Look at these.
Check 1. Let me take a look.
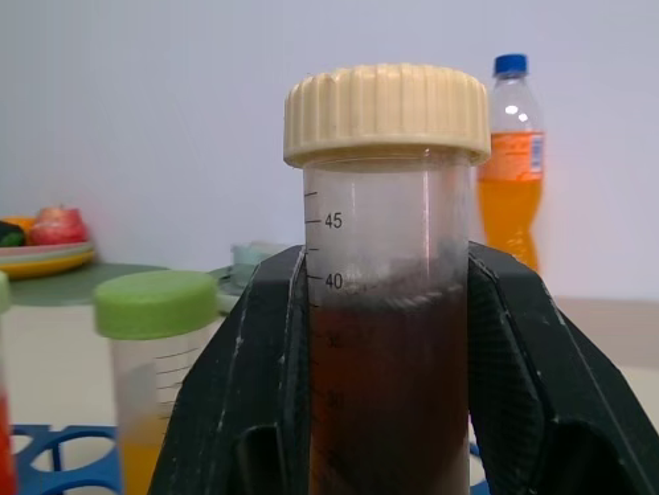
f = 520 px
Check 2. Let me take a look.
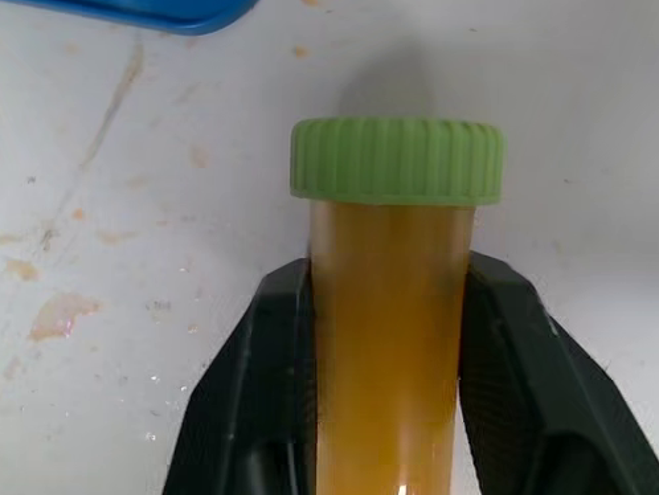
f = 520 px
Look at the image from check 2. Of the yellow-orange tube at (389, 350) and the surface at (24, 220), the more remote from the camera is the surface at (24, 220).
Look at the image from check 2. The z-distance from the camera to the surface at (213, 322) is 4.4 inches.
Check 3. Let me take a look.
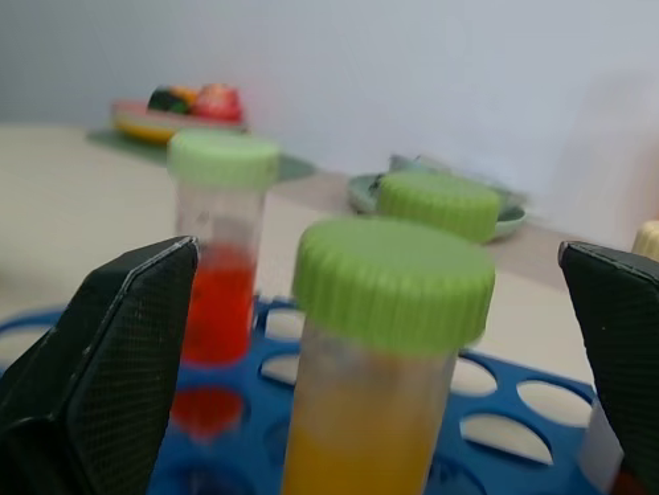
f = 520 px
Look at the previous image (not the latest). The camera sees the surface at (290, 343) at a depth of 2.7 inches.
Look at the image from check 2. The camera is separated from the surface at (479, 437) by 3.1 inches.
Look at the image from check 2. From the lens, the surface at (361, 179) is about 2.9 inches away.
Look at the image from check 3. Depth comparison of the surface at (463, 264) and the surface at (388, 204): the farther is the surface at (388, 204).
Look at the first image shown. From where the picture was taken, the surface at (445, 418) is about 3.2 inches away.
